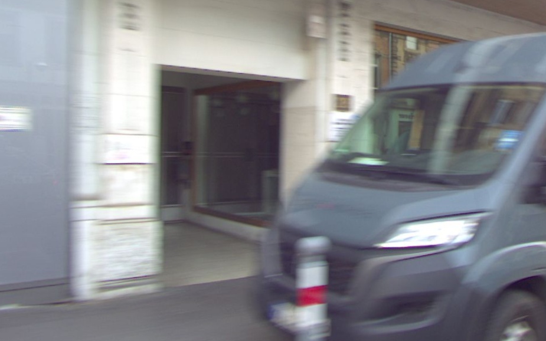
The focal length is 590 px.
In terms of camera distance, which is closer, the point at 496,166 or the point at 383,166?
the point at 496,166

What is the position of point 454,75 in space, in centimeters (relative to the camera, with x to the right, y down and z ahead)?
(141, -71, 438)

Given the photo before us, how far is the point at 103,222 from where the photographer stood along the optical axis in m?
5.89

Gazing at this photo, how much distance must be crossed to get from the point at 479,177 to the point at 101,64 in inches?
158

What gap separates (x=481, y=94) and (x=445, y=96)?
347 mm

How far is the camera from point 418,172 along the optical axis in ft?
12.6

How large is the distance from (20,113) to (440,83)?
362 centimetres

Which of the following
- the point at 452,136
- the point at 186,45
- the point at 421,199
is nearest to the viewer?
the point at 421,199

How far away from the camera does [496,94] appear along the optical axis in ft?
16.7

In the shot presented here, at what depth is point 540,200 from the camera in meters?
3.45

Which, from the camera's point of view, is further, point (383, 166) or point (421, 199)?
point (383, 166)

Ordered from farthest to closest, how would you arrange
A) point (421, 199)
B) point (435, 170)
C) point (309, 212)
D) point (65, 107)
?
point (65, 107)
point (309, 212)
point (435, 170)
point (421, 199)

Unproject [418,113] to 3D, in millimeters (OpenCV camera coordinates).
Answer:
(1425, -538, 5565)

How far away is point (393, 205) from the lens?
3427mm

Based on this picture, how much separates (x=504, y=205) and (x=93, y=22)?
14.4ft

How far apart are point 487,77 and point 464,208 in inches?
52.2

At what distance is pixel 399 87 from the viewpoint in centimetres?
488

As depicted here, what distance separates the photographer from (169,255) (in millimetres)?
7902

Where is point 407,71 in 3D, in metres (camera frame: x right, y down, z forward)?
(1.18, -0.84, 5.00)

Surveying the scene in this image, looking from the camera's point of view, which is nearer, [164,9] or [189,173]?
[164,9]

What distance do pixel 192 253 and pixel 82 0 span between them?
344 centimetres

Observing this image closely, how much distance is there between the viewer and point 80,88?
19.5 ft

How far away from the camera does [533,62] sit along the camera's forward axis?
3899 millimetres
